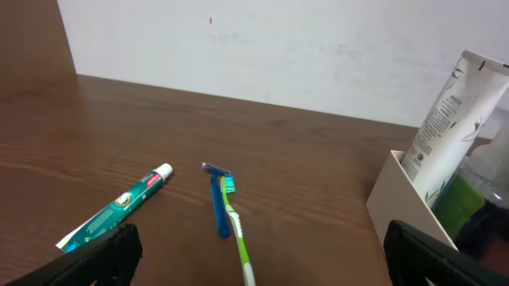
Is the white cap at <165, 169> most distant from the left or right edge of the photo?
right
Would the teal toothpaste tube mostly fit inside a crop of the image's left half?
yes
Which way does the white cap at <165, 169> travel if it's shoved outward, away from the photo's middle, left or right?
left
